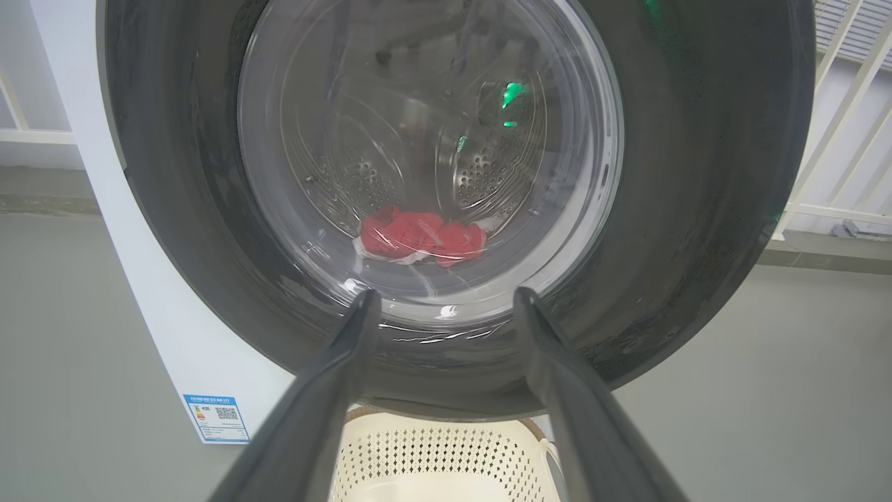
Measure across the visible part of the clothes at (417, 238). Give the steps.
Physical size ≈ 15.1 cm
Edge pixels: (360, 228), (483, 250)
Apparent size = sqrt((483 - 360)^2 + (250 - 228)^2) = 125 px
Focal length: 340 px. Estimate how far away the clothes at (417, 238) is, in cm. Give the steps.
Distance = focal length * physical size / apparent size = 340 * 15.1 / 125 = 41.1 cm
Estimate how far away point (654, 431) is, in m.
0.645
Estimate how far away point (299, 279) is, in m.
0.366
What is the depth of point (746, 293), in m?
1.171
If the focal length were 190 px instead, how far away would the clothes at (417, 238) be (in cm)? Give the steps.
Distance = focal length * physical size / apparent size = 190 * 15.1 / 125 = 23.0 cm
